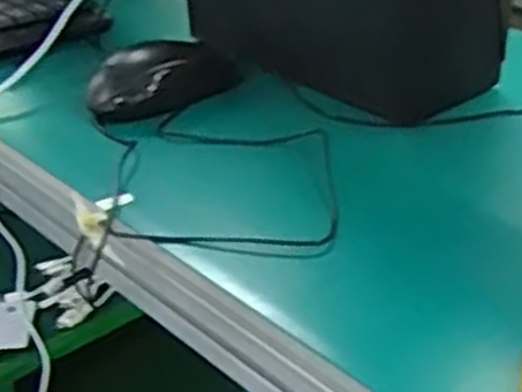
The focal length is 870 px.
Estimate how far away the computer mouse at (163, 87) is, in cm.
60.8
